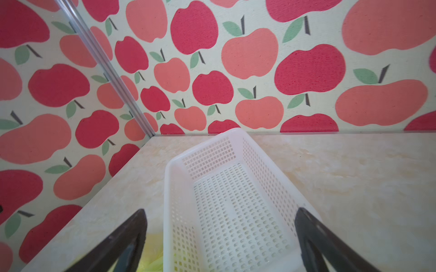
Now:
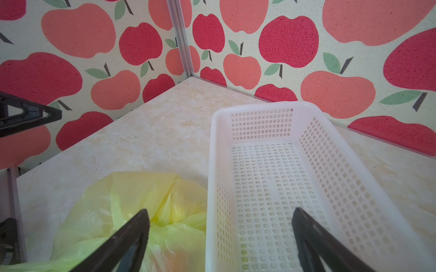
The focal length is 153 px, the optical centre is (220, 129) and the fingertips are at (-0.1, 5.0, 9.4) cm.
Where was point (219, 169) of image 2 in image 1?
[175, 211]
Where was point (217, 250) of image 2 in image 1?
out of view
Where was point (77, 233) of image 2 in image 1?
out of view
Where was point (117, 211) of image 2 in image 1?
out of view
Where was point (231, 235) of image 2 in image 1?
[198, 265]
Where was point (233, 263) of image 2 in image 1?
out of view
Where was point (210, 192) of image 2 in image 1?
[165, 235]
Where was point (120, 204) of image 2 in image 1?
out of view
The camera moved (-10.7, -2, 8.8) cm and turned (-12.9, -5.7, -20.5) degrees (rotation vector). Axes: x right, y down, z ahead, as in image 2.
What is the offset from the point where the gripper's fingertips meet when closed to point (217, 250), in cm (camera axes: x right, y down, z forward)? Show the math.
Same point in image 1: out of view, so can't triangulate
Depth ~ 20.5 cm
Right of the camera ~ -0.4 cm
Down from the camera ~ 15.2 cm
From the fingertips = (right, down, depth) - fingertips = (-0.4, 15.2, 20.5) - (-0.1, 5.0, 9.4) = (-0.3, 10.2, 11.1) cm
Between the fingers? no
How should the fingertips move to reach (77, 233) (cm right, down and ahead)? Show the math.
Same point in image 1: out of view, so can't triangulate
Depth ~ 19.7 cm
Right of the camera ~ -18.4 cm
Down from the camera ~ 12.6 cm
From the fingertips = (right, down, depth) - fingertips = (-18.4, 12.6, 19.7) - (-0.1, 5.0, 9.4) = (-18.3, 7.6, 10.3) cm
Between the fingers? no
